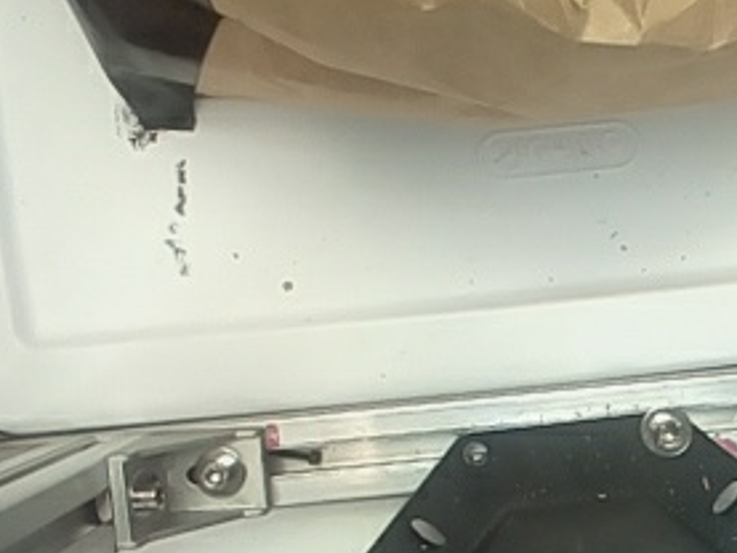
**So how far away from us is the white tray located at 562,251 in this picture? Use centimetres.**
27.5 centimetres

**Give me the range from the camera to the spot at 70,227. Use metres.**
0.301 metres

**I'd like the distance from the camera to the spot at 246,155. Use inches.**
11.5 inches

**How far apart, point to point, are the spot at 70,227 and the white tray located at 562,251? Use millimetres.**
160 millimetres

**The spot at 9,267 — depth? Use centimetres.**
30.3 centimetres

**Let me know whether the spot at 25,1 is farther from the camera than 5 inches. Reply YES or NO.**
YES

